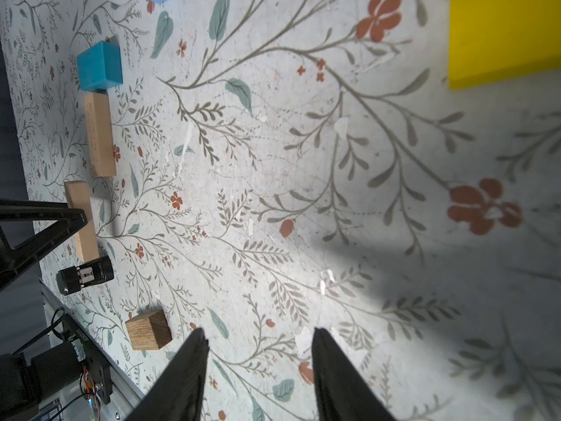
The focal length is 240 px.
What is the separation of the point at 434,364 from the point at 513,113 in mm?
95

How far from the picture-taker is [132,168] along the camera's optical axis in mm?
219

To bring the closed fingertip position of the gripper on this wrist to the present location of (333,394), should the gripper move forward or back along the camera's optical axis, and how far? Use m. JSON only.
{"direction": "back", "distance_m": 0.022}

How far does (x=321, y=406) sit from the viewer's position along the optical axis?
87mm

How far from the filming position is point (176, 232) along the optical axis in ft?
0.642

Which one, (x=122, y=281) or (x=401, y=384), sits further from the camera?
(x=122, y=281)

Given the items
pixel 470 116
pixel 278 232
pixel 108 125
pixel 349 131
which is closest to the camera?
pixel 470 116

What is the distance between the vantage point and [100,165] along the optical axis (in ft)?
0.741

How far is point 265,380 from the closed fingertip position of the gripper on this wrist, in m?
0.092

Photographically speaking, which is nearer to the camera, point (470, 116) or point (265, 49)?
point (470, 116)

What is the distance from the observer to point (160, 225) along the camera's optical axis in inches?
8.15

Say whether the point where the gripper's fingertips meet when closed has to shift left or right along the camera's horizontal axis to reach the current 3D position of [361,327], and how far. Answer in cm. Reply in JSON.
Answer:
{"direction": "right", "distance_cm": 4.7}

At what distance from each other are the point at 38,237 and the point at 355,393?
265mm

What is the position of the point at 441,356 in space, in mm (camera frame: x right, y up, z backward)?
(67, -57, -106)

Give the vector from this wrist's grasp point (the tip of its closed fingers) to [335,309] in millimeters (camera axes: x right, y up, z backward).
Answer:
(35, 0, -33)

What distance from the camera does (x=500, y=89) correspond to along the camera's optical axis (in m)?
0.084

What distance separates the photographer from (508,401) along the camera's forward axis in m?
0.097

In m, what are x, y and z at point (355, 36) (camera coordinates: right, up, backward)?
(0.031, 0.069, -0.102)

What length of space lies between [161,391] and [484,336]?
0.115 m

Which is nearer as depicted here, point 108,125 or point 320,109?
point 320,109

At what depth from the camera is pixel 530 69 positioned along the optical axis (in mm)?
73

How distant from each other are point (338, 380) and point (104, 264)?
0.316m

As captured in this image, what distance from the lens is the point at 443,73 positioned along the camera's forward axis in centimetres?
9.0

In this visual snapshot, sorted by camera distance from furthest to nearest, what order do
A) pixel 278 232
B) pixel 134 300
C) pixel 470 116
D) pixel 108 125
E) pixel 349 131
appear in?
pixel 134 300 → pixel 108 125 → pixel 278 232 → pixel 349 131 → pixel 470 116

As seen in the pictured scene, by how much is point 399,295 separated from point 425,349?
0.075 feet

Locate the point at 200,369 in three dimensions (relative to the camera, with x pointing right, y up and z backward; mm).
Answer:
(-30, -54, -85)

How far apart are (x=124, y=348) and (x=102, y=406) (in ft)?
0.547
